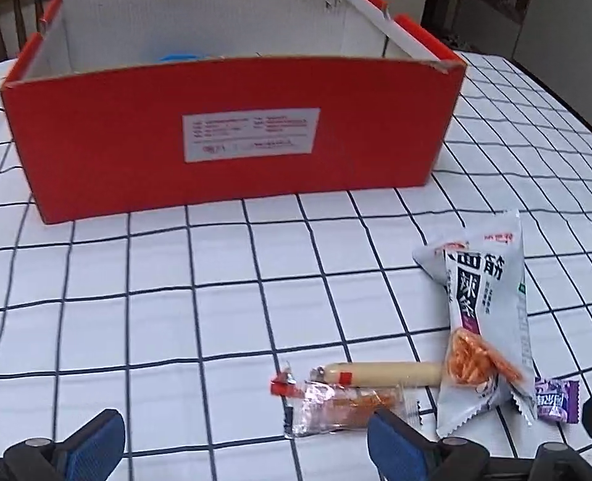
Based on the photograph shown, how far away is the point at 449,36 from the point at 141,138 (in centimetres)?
294.5

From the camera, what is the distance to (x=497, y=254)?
9.54 inches

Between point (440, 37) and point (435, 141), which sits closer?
point (435, 141)

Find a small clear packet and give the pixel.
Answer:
(338, 410)

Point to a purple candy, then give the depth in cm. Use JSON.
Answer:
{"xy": [557, 401], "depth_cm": 21.4}

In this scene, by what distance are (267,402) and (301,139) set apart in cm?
15.8

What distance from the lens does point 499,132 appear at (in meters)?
0.436

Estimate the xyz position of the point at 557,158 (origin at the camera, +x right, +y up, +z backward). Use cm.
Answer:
(27.3, 9.3, -42.3)

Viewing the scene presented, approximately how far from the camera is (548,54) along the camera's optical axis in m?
2.065

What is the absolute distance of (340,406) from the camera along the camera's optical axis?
20.2 cm

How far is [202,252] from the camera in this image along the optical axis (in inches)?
10.74

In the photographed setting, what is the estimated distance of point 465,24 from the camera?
104.45 inches

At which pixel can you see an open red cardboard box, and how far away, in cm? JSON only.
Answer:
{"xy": [227, 154], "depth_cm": 27.8}

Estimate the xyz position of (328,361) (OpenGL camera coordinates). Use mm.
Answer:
(17, -62, -232)

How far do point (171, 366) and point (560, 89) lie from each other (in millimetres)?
2512

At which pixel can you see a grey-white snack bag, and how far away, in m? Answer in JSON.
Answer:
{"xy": [486, 320], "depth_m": 0.225}

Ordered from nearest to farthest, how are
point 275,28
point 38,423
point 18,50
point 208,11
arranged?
point 38,423
point 208,11
point 275,28
point 18,50

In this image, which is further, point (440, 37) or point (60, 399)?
point (440, 37)

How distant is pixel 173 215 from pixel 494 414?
8.96 inches

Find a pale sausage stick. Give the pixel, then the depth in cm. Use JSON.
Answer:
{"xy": [381, 375], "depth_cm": 21.7}

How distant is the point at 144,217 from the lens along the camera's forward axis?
0.947 feet

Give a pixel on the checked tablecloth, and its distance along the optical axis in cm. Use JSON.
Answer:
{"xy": [5, 296], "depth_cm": 23.3}

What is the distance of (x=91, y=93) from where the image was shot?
219 mm
